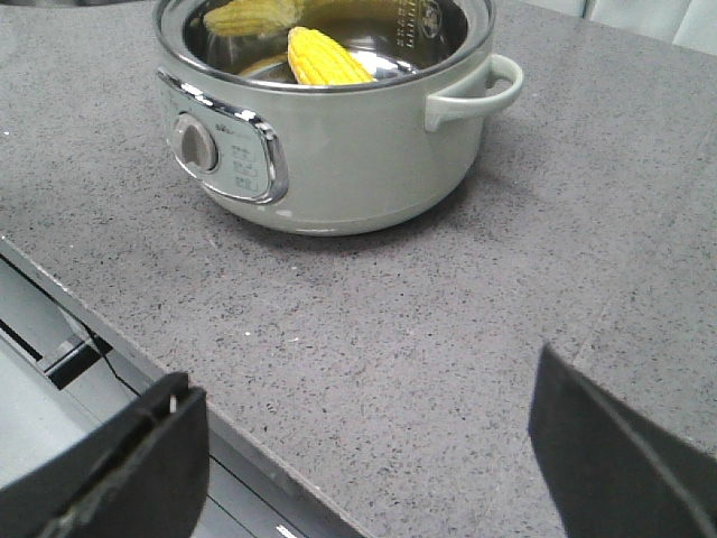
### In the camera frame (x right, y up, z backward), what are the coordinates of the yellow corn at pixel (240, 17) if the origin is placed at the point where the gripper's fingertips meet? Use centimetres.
[-9.8, 23.0, -34.4]

